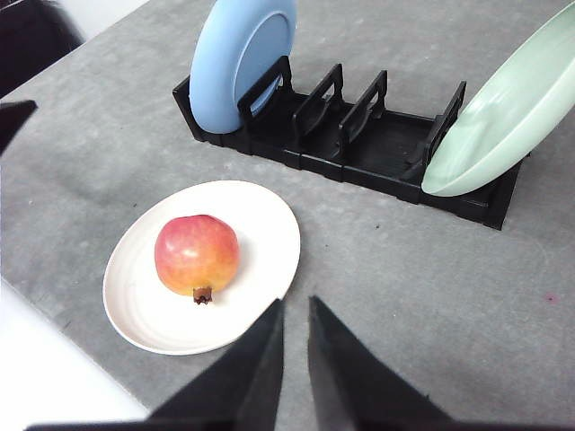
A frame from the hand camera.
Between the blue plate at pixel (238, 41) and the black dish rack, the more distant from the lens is the black dish rack.
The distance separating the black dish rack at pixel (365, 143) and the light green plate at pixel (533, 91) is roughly 0.18 m.
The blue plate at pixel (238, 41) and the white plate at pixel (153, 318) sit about 0.29 m from each other.
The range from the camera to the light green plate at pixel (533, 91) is 0.38 m.
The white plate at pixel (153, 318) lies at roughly 0.39 m from the camera.
